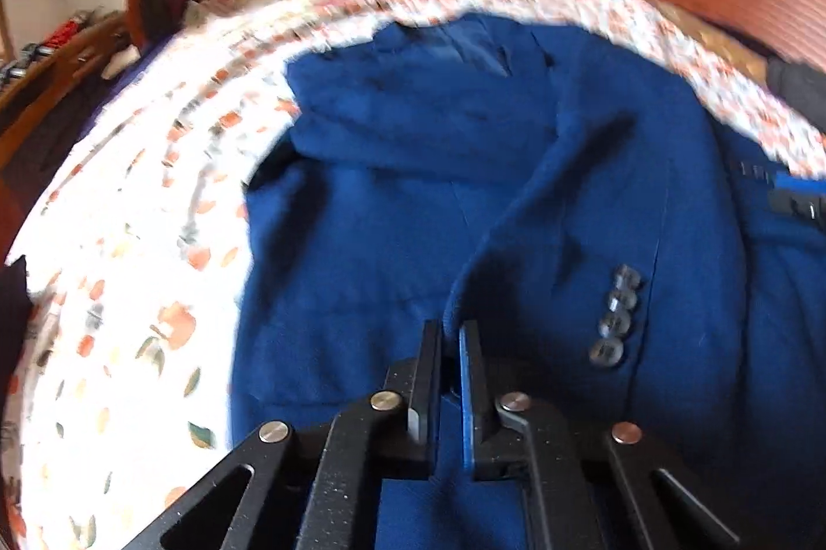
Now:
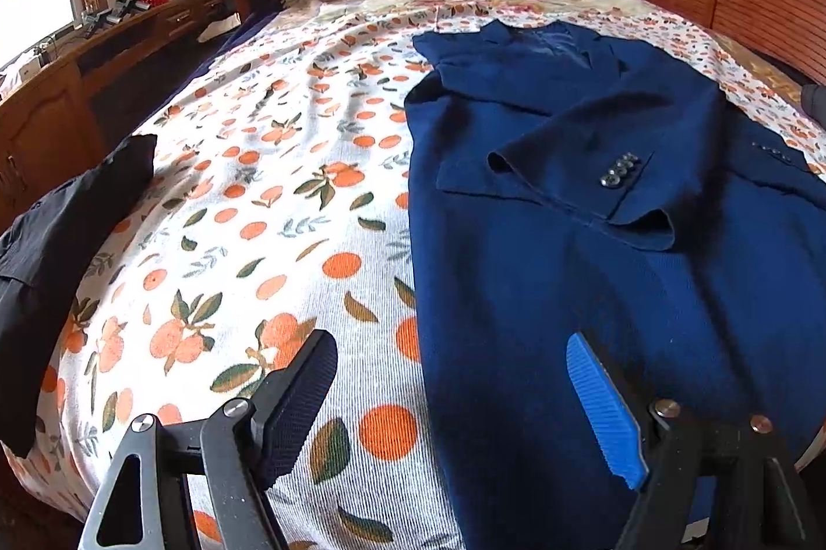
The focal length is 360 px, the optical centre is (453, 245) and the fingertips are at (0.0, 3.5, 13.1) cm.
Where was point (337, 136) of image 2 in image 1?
[173, 252]
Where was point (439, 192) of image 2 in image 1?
[252, 400]
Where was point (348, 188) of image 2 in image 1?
[178, 353]
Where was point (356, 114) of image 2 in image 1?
[197, 208]
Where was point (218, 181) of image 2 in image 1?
[73, 330]
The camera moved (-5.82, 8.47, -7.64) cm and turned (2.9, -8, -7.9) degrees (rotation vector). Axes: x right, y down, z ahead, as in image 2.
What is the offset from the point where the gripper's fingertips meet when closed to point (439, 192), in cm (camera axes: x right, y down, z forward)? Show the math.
Match in image 1: (252, 400)
Lens distortion: too large to triangulate
Depth by eye ≈ 19.2 cm
Right of the camera = (x - centre x) × depth / focal length = (439 - 453) × 19.2 / 360 = -0.7 cm
Down from the camera = (y - centre y) × depth / focal length = (192 - 245) × 19.2 / 360 = -2.8 cm
From the fingertips = (right, down, depth) - fingertips = (-0.7, -2.8, 19.2) - (0.0, 3.5, 13.1) = (-0.7, -6.3, 6.1) cm
If I closed now, would that point be between the fingertips? no
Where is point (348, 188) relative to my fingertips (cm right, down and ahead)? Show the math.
Match in image 1: (178, 353)
Lens distortion: too large to triangulate
Depth by eye ≈ 23.2 cm
Right of the camera ≈ -7.0 cm
Down from the camera ≈ -3.8 cm
From the fingertips = (right, down, depth) - fingertips = (-7.0, -3.8, 23.2) - (0.0, 3.5, 13.1) = (-7.0, -7.3, 10.1) cm
If I closed now, would that point be between the fingertips? no
